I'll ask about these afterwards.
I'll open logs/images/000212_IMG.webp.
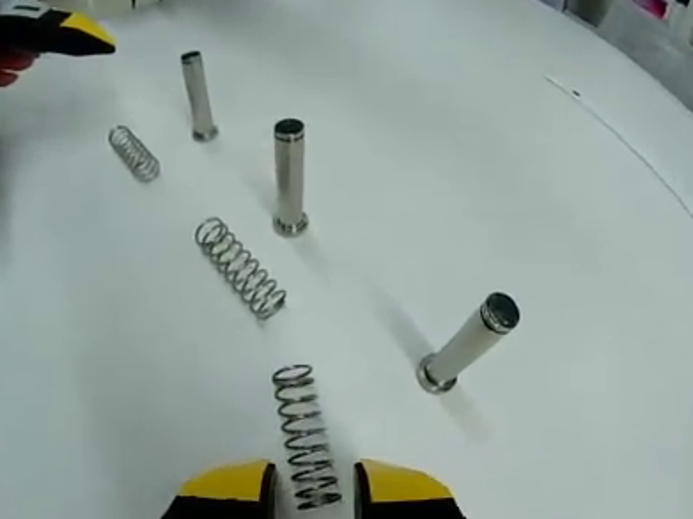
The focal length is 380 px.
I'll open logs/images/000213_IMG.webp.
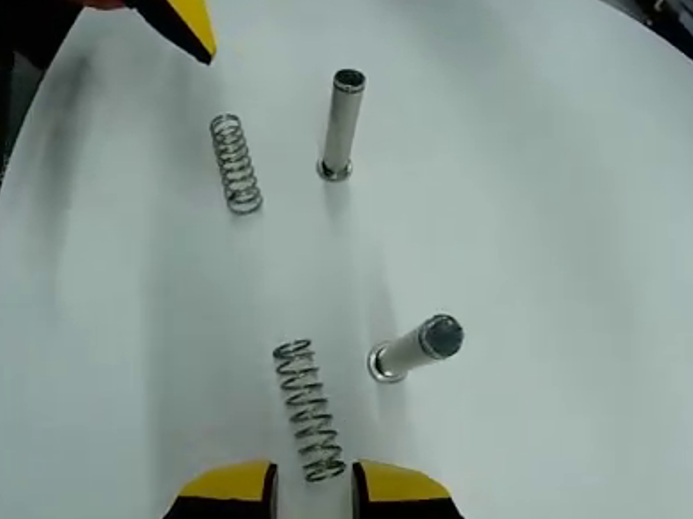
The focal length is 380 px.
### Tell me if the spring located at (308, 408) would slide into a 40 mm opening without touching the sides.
yes

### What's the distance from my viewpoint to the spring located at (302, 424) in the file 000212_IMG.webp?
about 133 mm

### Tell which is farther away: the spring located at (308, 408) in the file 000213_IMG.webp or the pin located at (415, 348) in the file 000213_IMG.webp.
the spring

